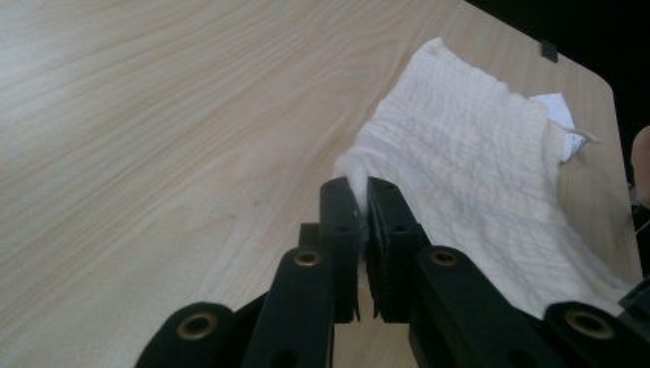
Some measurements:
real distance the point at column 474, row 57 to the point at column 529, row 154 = 0.143 m
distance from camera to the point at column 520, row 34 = 0.415 m
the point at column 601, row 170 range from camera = 0.290 m
